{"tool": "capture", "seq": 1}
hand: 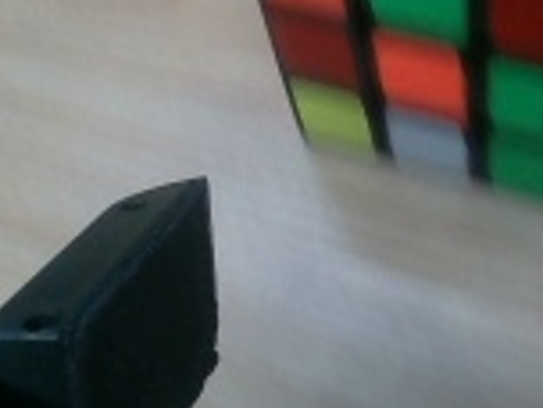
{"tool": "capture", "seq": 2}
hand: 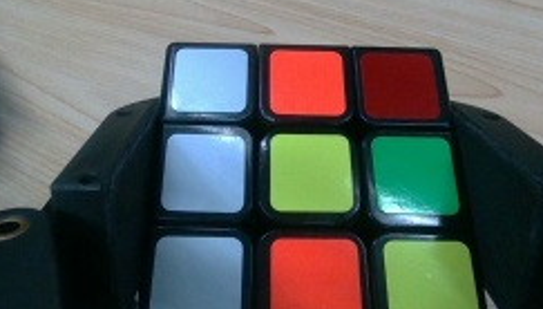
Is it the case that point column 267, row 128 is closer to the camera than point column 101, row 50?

yes

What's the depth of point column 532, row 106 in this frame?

0.189 meters

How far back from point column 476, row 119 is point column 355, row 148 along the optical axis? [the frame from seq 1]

0.025 meters

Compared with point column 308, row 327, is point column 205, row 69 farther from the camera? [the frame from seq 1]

yes

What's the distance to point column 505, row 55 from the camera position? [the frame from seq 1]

0.107 meters

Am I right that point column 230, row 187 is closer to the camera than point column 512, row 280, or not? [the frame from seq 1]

no

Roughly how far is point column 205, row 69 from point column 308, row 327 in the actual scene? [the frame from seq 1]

0.065 meters

